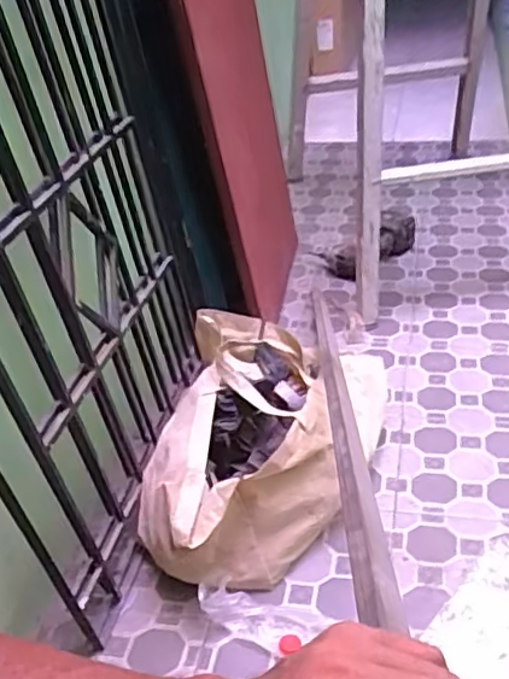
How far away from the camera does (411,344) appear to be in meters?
1.501

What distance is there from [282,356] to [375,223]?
1.334 feet

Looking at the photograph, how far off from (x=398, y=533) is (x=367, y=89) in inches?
33.40

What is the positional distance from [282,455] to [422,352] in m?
0.608

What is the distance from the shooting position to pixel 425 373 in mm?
1415

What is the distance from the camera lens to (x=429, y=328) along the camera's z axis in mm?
1548

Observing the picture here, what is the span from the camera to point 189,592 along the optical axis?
96.4 centimetres

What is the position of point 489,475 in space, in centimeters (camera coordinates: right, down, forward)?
(40.5, 23.7, 113.8)

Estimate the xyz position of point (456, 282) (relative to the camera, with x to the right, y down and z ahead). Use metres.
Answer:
(0.493, -0.123, 1.713)

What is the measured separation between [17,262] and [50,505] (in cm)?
33.7

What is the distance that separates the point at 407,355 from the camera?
4.810 ft

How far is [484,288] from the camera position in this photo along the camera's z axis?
1.678 meters

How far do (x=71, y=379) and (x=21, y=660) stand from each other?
62.9cm

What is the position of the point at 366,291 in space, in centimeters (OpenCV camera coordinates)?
(24.7, -9.2, 154.9)

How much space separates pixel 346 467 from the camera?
550 mm

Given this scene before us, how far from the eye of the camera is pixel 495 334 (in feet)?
4.914

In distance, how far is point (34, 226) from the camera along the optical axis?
85.5 centimetres
